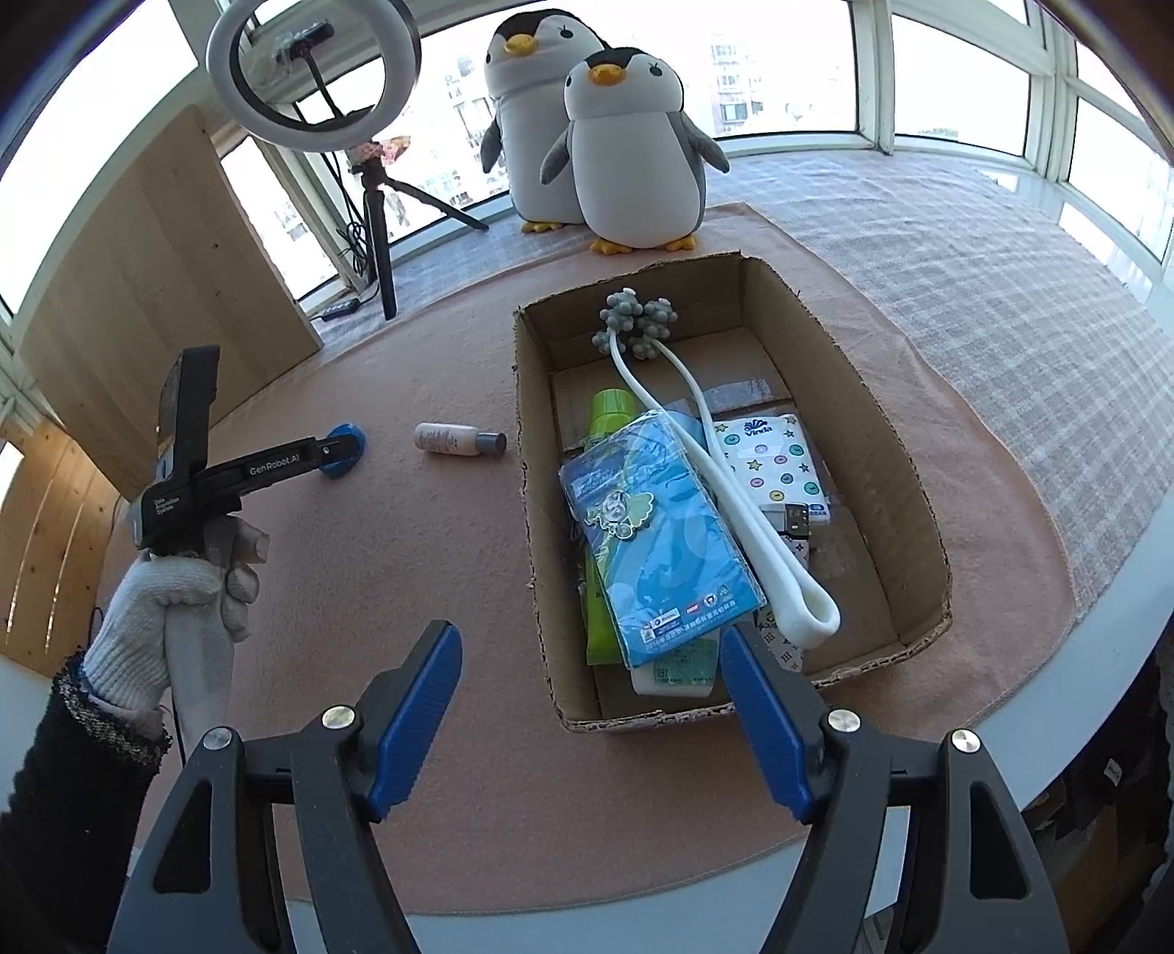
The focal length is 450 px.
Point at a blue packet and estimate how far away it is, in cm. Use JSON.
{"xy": [674, 574], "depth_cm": 17.8}
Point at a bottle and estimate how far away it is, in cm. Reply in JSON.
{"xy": [442, 439], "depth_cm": 30.5}
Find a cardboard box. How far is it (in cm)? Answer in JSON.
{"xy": [748, 339], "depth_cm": 29.8}
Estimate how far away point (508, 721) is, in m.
0.22
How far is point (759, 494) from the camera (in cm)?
20.6
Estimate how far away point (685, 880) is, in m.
0.16
